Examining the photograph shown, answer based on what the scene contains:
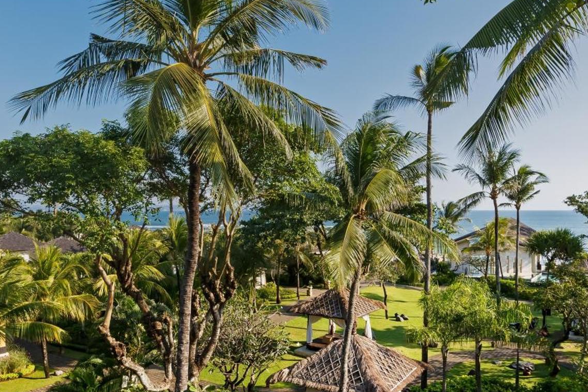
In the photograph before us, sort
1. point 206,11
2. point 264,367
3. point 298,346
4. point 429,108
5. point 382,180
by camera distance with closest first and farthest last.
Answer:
point 206,11 < point 382,180 < point 264,367 < point 429,108 < point 298,346

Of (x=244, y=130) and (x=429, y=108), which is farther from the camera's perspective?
(x=429, y=108)

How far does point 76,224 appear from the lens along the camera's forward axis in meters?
8.88

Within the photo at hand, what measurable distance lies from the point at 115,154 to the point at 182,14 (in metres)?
2.99

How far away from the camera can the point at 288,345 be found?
13.2 meters

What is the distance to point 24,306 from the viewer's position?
12252 mm

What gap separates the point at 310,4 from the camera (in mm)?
9184

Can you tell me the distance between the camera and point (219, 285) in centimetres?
1127

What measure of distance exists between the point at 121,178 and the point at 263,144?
318 centimetres

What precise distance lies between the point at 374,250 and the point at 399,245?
725 millimetres

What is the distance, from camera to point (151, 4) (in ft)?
26.7

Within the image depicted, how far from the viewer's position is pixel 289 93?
941 cm

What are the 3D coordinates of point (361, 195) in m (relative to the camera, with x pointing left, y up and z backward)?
(-1.65, -0.01, -11.00)

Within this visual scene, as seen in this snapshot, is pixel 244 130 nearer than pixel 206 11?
No

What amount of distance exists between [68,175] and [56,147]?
2.89 ft

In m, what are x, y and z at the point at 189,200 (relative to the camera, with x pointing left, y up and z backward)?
(2.12, -0.10, -9.23)

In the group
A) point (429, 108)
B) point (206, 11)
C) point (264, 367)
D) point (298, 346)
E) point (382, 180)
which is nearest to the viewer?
point (206, 11)

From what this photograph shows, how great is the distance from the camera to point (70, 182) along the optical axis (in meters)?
8.42

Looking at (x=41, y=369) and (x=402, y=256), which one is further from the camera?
(x=41, y=369)

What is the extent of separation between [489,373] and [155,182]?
13.7 metres

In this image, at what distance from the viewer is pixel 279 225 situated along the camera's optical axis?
1181 cm

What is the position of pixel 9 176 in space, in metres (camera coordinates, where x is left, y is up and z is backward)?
(5.54, 0.36, -8.82)

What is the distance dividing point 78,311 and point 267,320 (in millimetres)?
6674
